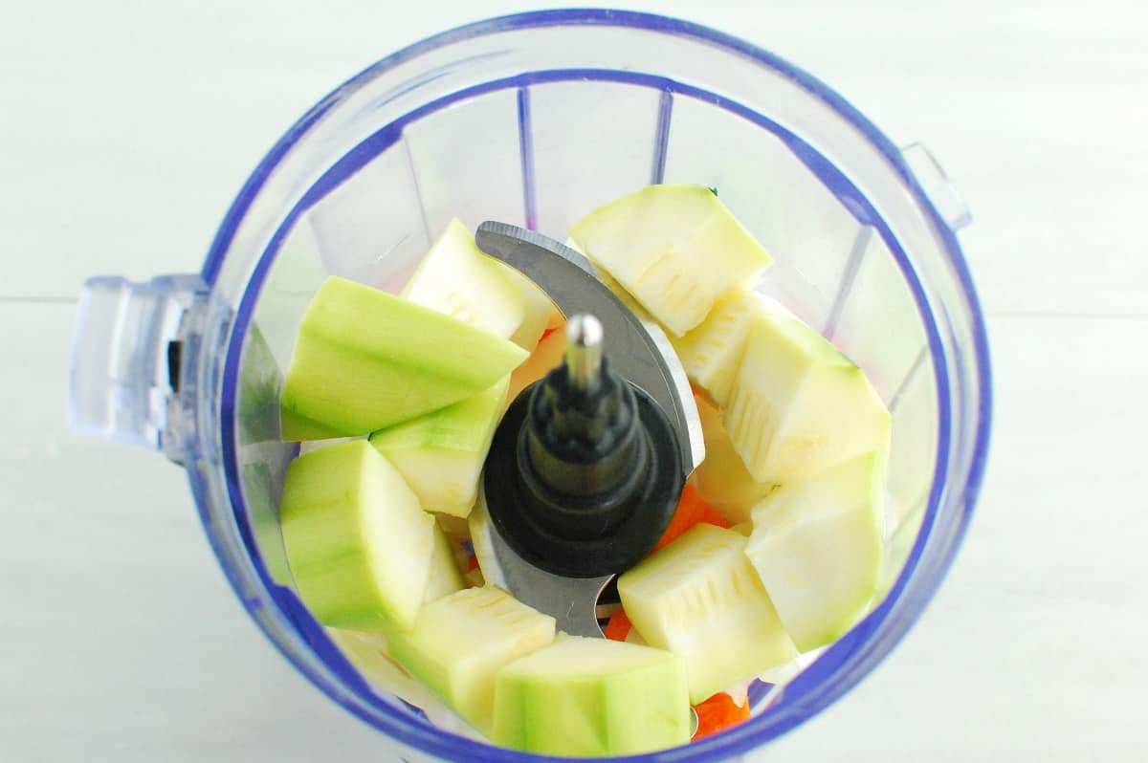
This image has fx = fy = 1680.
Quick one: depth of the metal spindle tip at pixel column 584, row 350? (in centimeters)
Roughly 24.1 cm from the viewpoint.
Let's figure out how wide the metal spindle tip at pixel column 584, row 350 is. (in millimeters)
I'd say 5 mm.
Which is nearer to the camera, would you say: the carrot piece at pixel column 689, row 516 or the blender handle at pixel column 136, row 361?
The closer one is the blender handle.
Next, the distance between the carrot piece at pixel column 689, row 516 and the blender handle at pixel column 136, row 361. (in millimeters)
approx 114 mm
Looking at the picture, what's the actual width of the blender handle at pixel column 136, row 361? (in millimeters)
Close to 23 mm.
